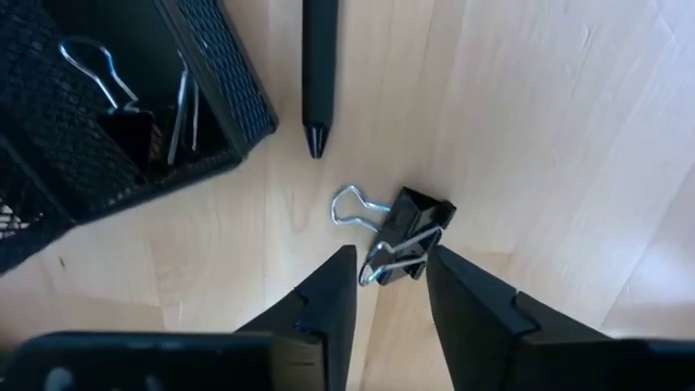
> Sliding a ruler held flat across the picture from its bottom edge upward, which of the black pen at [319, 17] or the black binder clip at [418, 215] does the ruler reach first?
the black binder clip
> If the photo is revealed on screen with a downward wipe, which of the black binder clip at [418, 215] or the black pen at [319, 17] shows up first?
the black pen
